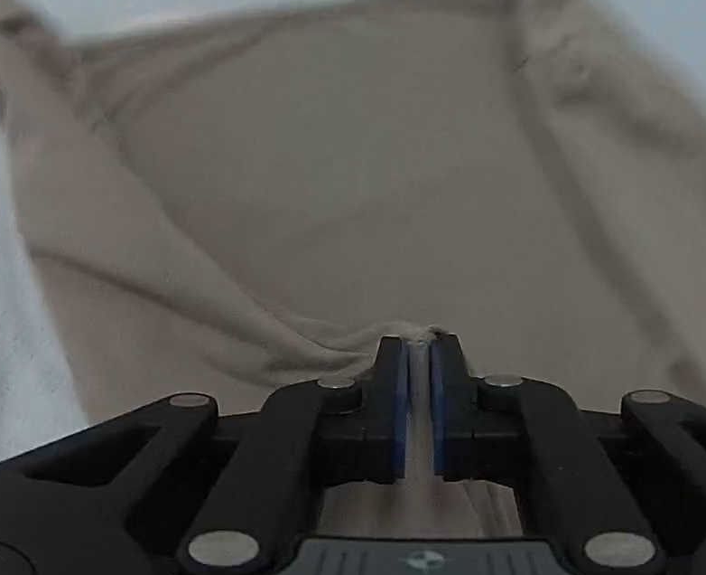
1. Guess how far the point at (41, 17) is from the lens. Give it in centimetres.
Approx. 23.1cm.
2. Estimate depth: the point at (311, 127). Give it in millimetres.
Approx. 227mm.
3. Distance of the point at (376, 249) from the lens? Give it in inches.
Approx. 8.3in.
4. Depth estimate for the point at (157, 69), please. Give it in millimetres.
Approx. 228mm.
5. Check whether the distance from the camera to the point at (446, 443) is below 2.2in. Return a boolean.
False
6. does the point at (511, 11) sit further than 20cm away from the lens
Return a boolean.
True
